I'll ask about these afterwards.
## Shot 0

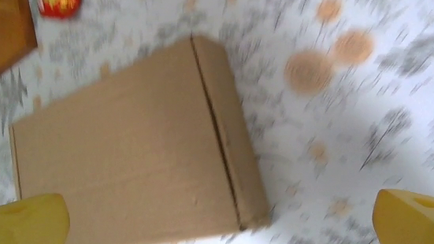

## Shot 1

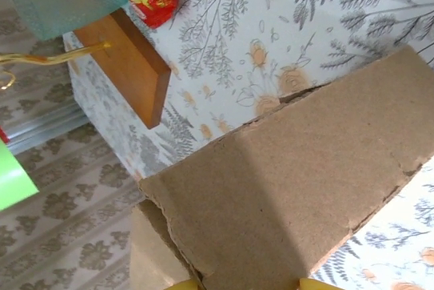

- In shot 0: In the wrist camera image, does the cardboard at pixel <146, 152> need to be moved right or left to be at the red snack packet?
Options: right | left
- left
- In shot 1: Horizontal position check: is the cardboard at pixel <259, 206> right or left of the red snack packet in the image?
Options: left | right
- right
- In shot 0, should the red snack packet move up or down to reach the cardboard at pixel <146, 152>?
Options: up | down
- down
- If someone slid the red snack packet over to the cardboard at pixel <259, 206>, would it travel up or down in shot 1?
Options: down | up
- down
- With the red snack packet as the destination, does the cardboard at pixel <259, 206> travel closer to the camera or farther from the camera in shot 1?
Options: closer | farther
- farther
